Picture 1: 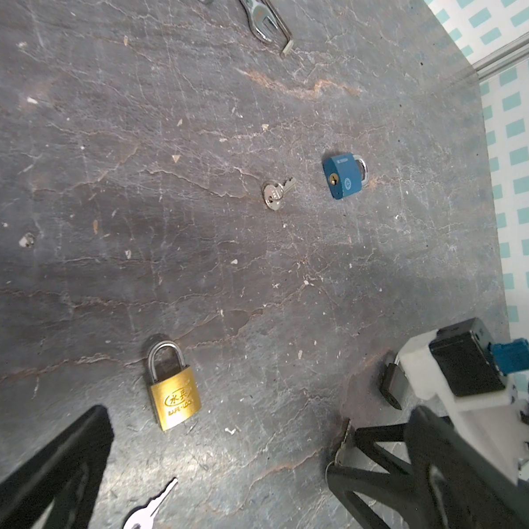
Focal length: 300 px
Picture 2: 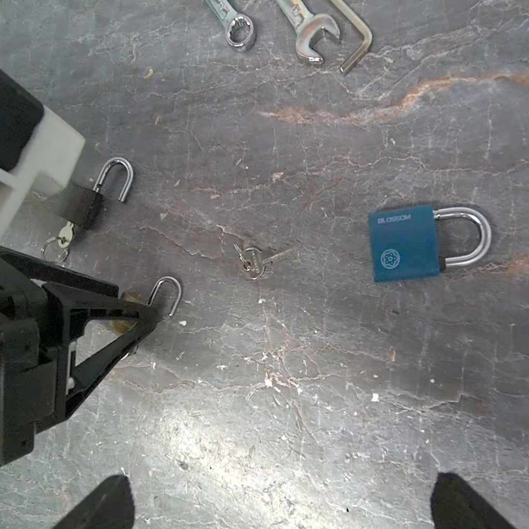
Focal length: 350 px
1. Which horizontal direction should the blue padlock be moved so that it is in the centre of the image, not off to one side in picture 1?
left
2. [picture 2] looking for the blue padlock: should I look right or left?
right
